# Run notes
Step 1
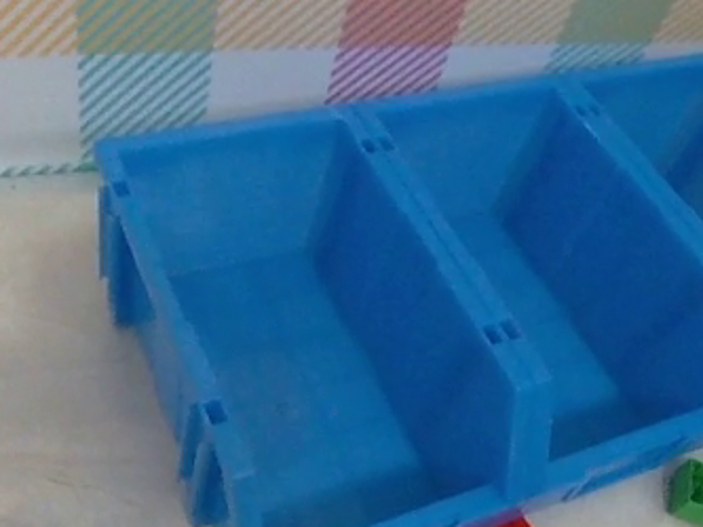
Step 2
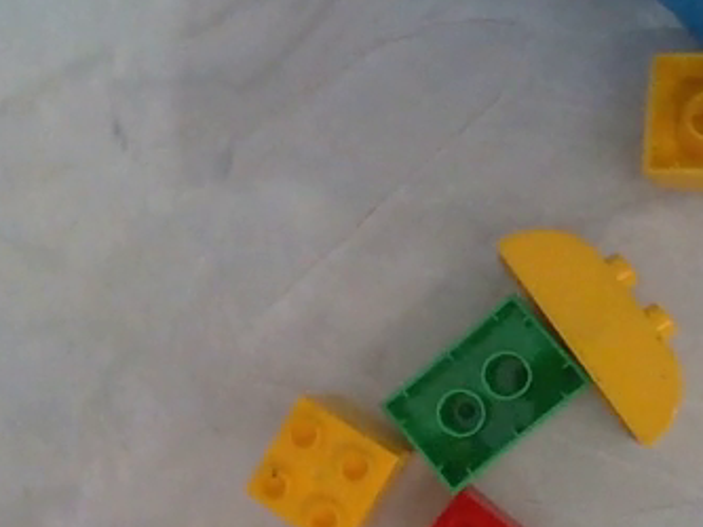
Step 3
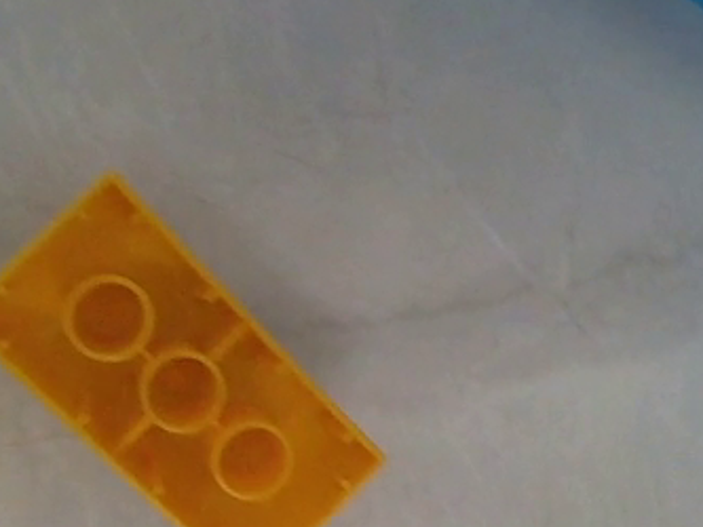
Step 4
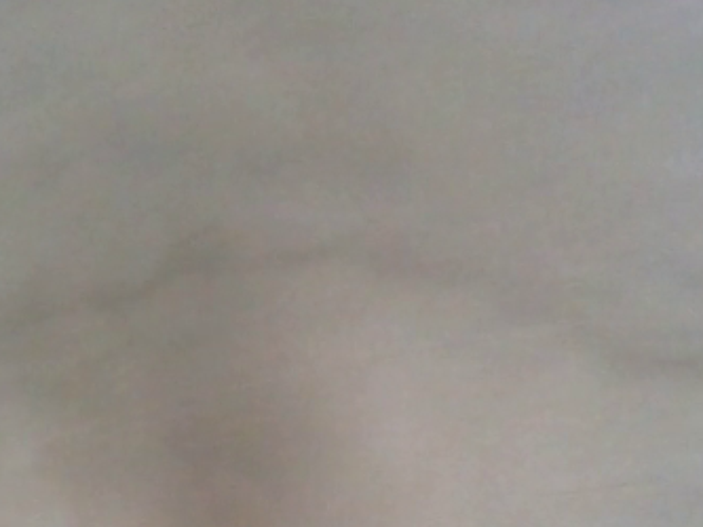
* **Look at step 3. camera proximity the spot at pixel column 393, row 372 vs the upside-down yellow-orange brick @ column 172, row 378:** The upside-down yellow-orange brick @ column 172, row 378.
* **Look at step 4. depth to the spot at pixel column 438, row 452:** 5.4 in.
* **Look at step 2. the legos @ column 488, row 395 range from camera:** 9.0 in.
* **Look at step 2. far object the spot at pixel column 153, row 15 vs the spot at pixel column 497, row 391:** The spot at pixel column 153, row 15.
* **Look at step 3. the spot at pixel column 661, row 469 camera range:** 7.0 in.
